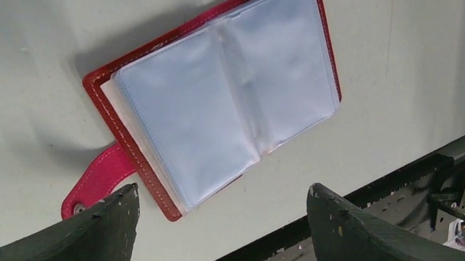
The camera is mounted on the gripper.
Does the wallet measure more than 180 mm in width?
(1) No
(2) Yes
(1)
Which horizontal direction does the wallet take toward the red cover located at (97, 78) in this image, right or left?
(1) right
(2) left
(2)
